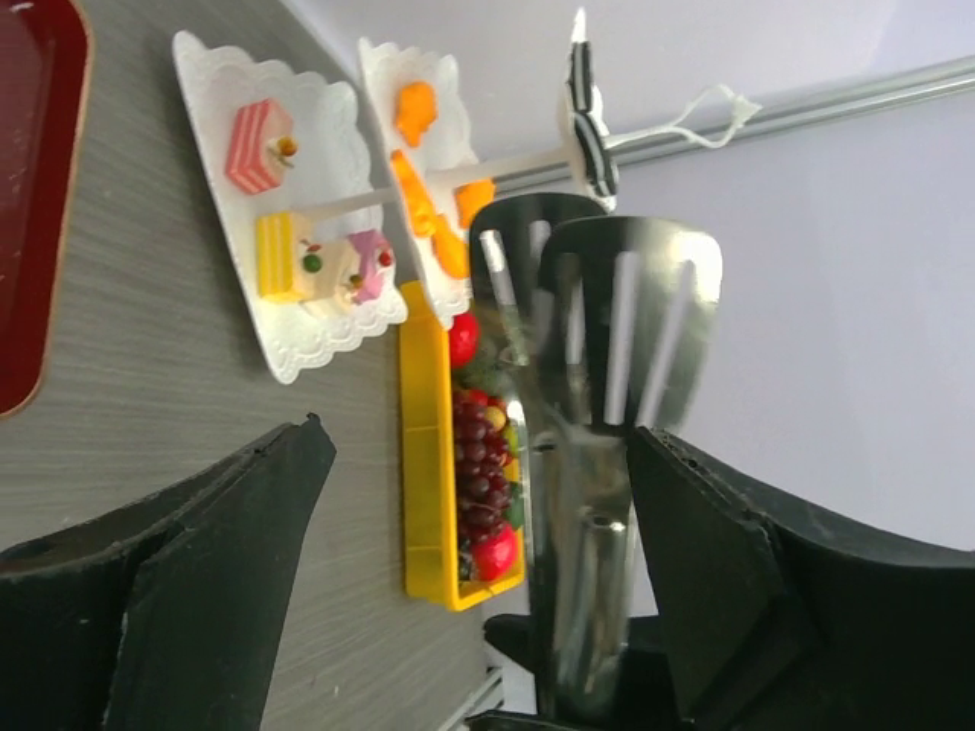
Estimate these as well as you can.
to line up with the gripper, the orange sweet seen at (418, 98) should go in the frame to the right.
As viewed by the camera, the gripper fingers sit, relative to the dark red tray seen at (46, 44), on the right.
